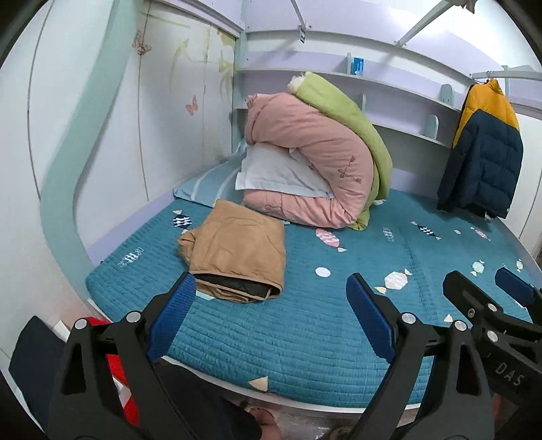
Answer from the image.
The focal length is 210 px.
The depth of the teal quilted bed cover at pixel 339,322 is 41.8 cm.
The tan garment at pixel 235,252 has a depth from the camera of 48.3 cm.
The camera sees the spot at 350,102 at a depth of 75.6 cm.
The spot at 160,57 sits 50.7 cm from the camera.
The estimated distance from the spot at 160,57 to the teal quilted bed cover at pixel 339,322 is 100.6 cm.
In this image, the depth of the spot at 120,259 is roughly 49.1 cm.
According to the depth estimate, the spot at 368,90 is 91.0 cm from the camera.
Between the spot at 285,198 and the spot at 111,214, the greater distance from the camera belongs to the spot at 285,198.
